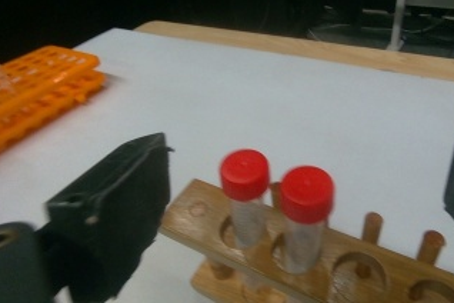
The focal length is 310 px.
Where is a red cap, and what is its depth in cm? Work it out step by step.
Position in the image: (307, 185)
Edge pixels: (306, 166), (306, 223)
Size in pixels = 223 - 166 = 57 px
True size ≈ 2.2 cm
Distance from the camera = focal length × true size / size in pixels = 310 × 2.2 / 57 = 12.0 cm
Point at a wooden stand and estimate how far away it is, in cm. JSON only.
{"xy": [360, 273], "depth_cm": 14.0}
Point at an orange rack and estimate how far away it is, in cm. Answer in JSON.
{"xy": [53, 77], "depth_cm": 39.6}
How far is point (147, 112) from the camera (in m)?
0.397
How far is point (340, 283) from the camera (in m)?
0.133
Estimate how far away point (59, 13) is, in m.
1.109
